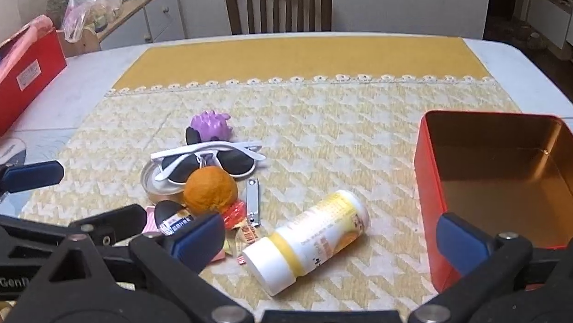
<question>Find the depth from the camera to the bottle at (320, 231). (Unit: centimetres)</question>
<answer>26.8 cm</answer>
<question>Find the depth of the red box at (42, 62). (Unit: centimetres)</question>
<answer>56.4 cm</answer>
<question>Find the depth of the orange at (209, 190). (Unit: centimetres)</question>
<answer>29.6 cm</answer>
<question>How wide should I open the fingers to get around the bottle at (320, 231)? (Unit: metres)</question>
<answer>0.042 m</answer>
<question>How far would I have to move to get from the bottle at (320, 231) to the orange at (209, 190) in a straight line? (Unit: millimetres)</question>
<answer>109 mm</answer>
